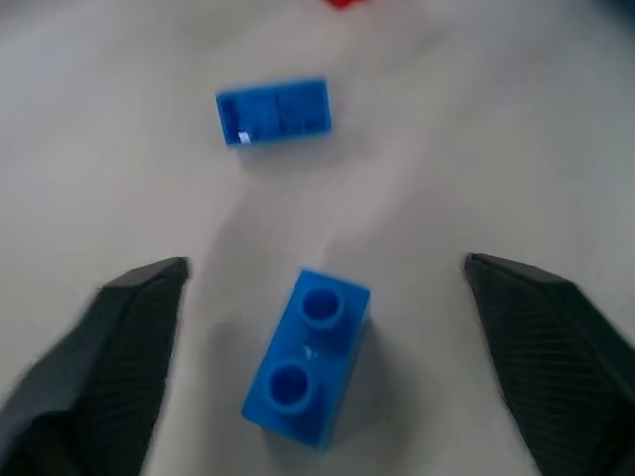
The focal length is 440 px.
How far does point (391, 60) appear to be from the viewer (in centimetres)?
15.0

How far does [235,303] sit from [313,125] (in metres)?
0.06

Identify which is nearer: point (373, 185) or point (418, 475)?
point (418, 475)

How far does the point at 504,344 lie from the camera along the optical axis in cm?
8.5

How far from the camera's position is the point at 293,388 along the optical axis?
0.08 m

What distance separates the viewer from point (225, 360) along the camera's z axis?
101mm

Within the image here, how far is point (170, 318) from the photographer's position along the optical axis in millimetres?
87

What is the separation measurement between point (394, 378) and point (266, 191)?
2.45 inches

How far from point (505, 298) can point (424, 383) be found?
1.08 inches

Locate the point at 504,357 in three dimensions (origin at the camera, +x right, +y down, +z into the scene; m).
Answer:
(0.036, 0.023, 0.085)

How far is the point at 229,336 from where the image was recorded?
0.343 ft

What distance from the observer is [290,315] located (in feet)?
0.30

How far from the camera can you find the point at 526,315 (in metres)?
0.08

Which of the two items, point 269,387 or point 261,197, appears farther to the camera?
point 261,197

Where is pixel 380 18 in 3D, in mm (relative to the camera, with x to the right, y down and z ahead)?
(24, -82, 161)

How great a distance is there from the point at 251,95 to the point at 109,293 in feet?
0.24

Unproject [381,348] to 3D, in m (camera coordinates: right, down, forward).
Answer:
(0.015, 0.026, 0.102)

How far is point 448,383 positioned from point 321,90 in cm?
8.3

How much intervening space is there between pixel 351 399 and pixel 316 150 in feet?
0.24

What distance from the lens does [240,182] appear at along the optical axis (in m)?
0.13

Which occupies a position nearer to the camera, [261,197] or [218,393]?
[218,393]
